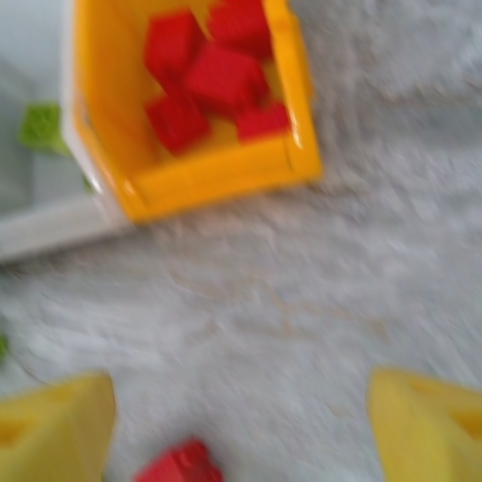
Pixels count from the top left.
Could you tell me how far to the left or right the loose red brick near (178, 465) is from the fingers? 3.1 centimeters to the left
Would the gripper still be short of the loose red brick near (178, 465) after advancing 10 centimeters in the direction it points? No
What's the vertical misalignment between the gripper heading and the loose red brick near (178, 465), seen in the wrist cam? 11.6 centimeters down
